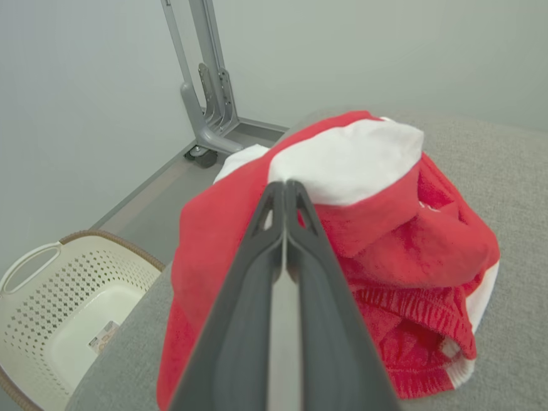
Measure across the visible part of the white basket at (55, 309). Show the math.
Actual size ≈ 19.6 cm
Edges: (5, 273), (94, 337)
Size in pixels = sqrt((94 - 5)^2 + (337 - 273)^2) = 110 px
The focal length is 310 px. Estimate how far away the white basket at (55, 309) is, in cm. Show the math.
Depth = focal length * actual size / size in pixels = 310 * 19.6 / 110 = 55.2 cm
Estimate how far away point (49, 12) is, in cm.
47.9
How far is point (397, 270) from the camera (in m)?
0.142
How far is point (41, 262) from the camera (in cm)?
54.1
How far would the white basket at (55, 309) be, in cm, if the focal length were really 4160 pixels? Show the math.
Depth = focal length * actual size / size in pixels = 4160 * 19.6 / 110 = 741.2 cm
